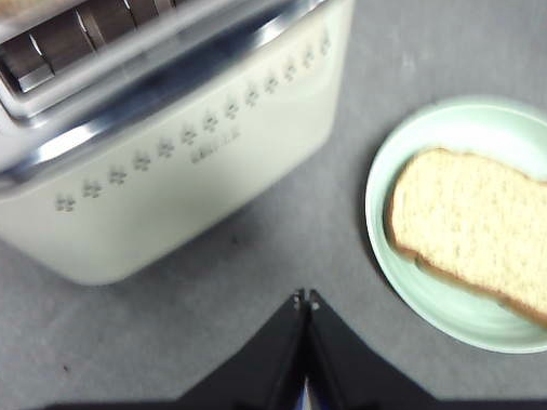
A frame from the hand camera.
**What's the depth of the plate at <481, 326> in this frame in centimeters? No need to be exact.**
35 cm

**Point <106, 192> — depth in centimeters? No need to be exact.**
25 cm

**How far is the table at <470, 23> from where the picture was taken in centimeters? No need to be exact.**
46 cm

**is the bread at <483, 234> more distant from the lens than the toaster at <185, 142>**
yes

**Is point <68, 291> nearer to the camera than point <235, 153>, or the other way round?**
point <235, 153>

